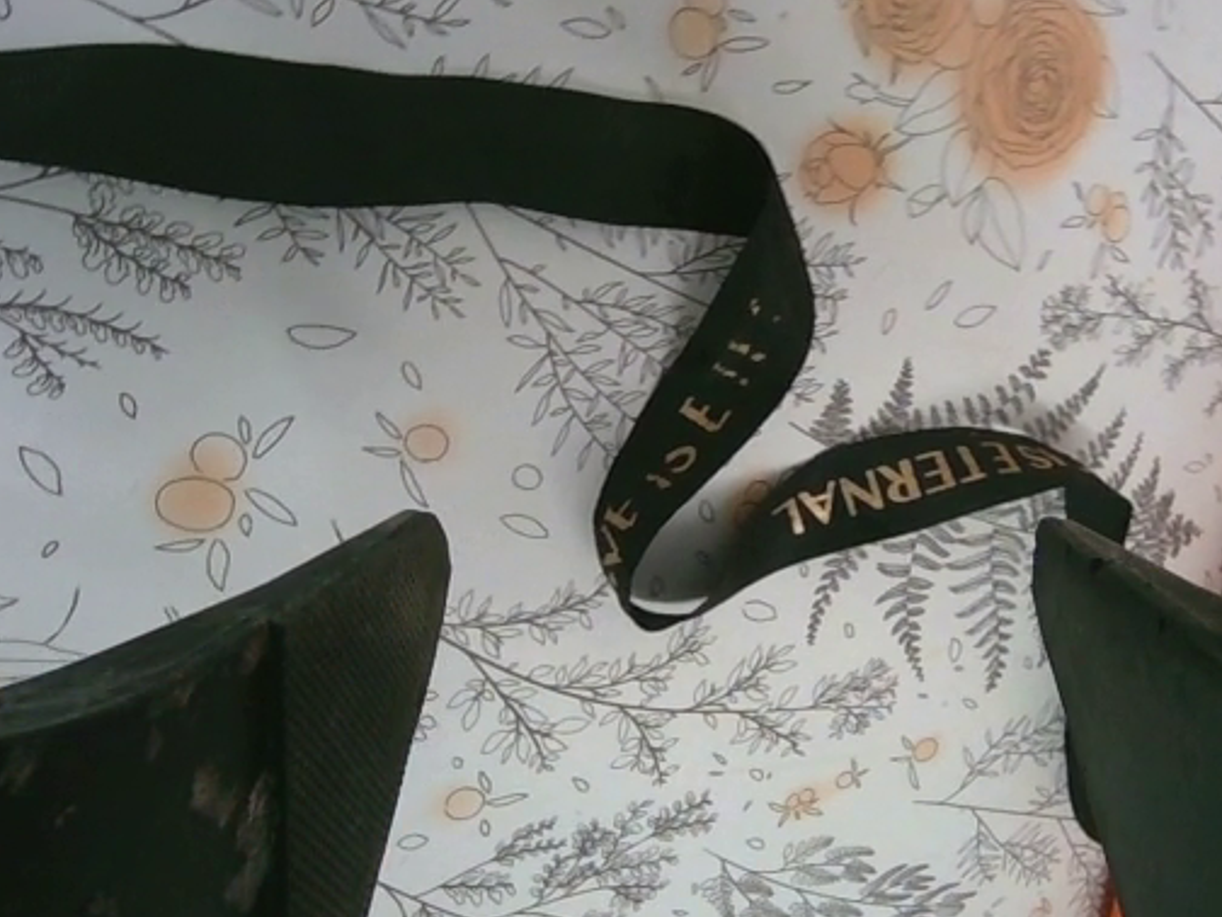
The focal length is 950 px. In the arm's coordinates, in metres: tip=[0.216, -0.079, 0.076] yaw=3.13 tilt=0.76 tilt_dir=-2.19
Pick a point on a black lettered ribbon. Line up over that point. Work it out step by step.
Black lettered ribbon: pixel (207, 122)
Going straight down, the gripper lands at: (593, 431)
Offset right in the image ≈ -0.067 m
Offset up in the image ≈ 0.063 m
Image right, in the arm's axes = (cos(yaw), sin(yaw)) = (cos(3.13), sin(3.13)) = (-1.000, 0.012)
Image up, in the arm's axes = (-sin(yaw), cos(yaw)) = (-0.012, -1.000)
Move = offset right · image right + offset up · image up = -0.067 · (-1.000, 0.012) + 0.063 · (-0.012, -1.000) = (0.066, -0.064) m
Target = tip + move = (0.216, -0.079) + (0.066, -0.064) = (0.282, -0.143) m
Length of the move = √(0.066² + (-0.064)²) = 0.092 m
Lined up before the move (within 0.02 m)? 0.092 ≥ 0.02, so no
